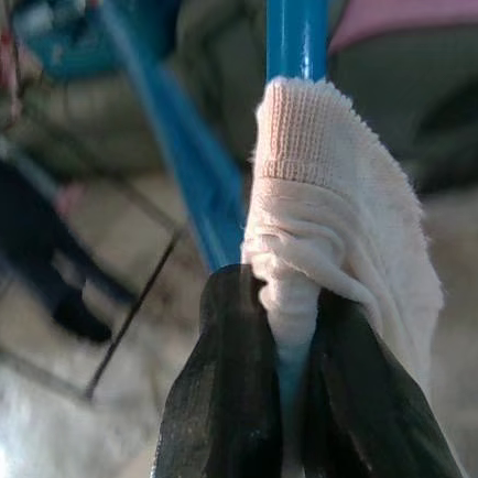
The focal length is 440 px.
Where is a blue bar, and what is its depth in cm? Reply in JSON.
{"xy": [296, 22], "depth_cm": 8.0}
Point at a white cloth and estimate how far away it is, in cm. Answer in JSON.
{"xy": [334, 223], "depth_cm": 7.2}
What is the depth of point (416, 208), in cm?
11.4
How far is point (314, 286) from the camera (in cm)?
7.0
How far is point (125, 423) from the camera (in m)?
1.05
